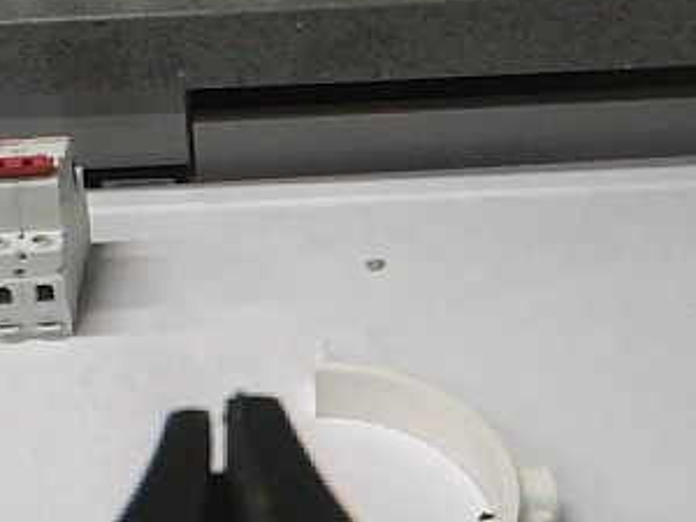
Operator: What's the z-distance of the spot at (193, 425) from the camera, in cm? Reply in plain English.
Robot: About 11.0 cm.
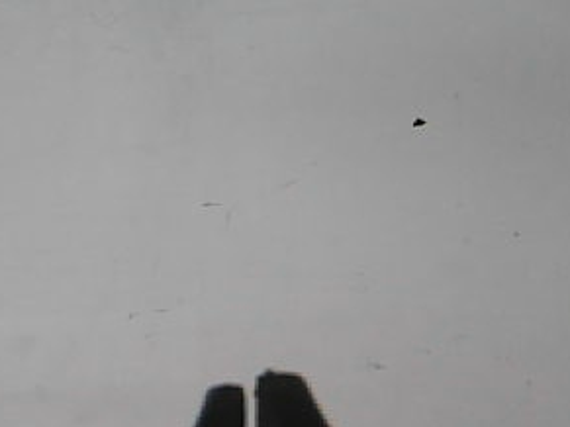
Operator: What's the z-distance of the spot at (349, 363) from the camera, in cm? Reply in plain English.
Robot: About 36.3 cm.
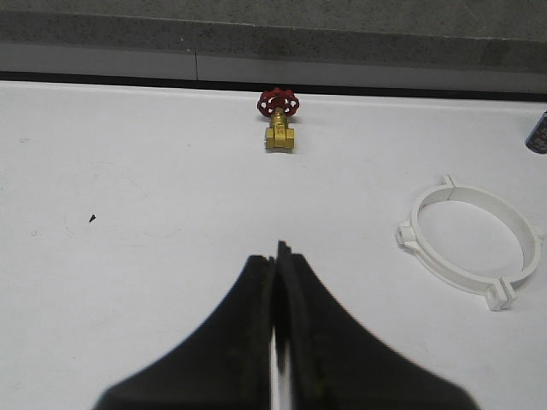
Operator: What's the z-distance of the spot at (232, 94) from the camera, in cm? Reply in plain English.
Robot: About 57.1 cm.
